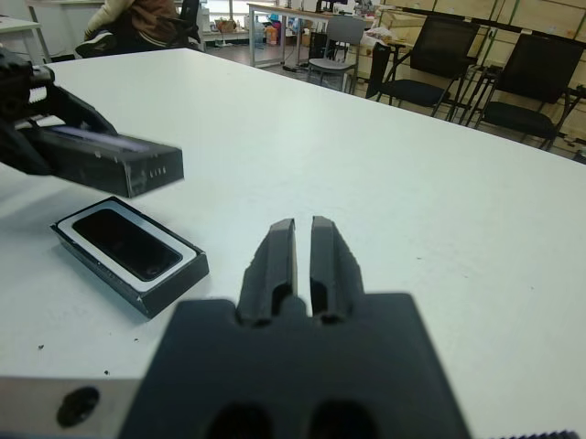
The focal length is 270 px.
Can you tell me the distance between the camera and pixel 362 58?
2428 mm

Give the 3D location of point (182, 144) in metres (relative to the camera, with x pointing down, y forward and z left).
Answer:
(-0.117, 0.354, 0.156)

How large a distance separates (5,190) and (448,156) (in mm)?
543

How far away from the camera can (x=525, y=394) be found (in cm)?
15.6

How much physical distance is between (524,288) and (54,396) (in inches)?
12.75

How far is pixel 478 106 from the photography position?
2.030 m

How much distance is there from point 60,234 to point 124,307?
0.072m

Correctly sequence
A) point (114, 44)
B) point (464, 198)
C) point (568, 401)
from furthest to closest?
point (114, 44), point (464, 198), point (568, 401)

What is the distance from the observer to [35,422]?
121mm

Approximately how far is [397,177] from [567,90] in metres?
2.238

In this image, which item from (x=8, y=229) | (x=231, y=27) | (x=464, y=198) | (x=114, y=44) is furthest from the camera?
(x=231, y=27)

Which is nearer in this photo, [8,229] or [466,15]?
[8,229]

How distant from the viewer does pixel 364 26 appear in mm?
2211

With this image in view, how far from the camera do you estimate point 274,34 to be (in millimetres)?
4172

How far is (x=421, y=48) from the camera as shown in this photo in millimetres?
2065

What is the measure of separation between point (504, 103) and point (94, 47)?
281.8 cm

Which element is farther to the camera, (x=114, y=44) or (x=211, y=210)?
(x=114, y=44)

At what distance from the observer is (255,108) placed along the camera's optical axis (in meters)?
0.500

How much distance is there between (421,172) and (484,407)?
0.293 metres

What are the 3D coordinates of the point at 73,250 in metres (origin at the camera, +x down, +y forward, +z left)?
(0.011, 0.185, 0.157)

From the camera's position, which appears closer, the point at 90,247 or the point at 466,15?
the point at 90,247

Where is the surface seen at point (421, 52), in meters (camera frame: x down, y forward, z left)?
(-1.399, 2.069, -0.916)

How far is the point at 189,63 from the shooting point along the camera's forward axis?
28.63 inches
